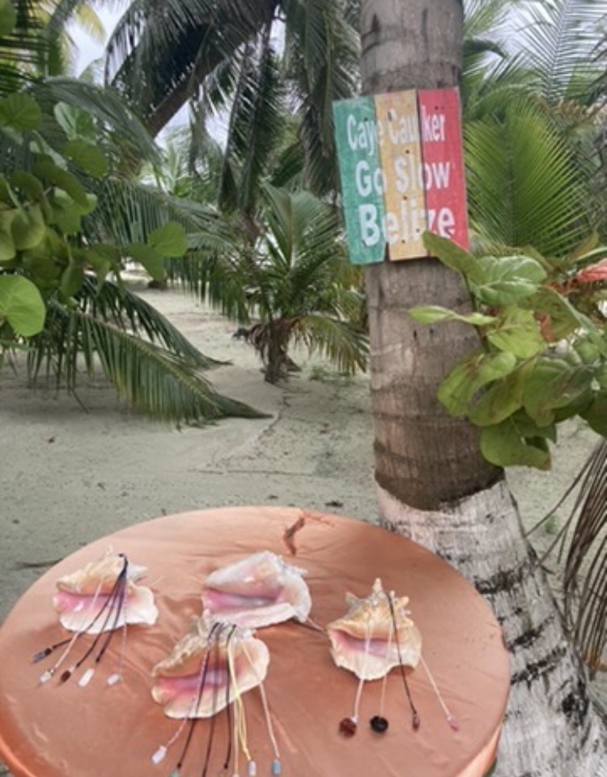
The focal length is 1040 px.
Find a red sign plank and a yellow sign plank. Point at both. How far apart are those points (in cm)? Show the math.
Red sign plank: pixel (443, 164), depth ~ 217.6 cm
Yellow sign plank: pixel (402, 174), depth ~ 216.5 cm
Offset across the image ~ 9.1 cm
Depth offset = 217.6 - 216.5 = 1.1 cm
Straight-line distance = sqrt(offset across the image**2 + depth offset**2) = sqrt(9.1**2 + 1.1**2) = 9.2 cm
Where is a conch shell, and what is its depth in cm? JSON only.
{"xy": [209, 669], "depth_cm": 174.1}
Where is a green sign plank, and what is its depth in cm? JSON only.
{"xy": [361, 178], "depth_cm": 217.9}
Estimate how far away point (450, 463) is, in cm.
228.0
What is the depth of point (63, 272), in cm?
207.9
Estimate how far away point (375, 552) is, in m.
2.185
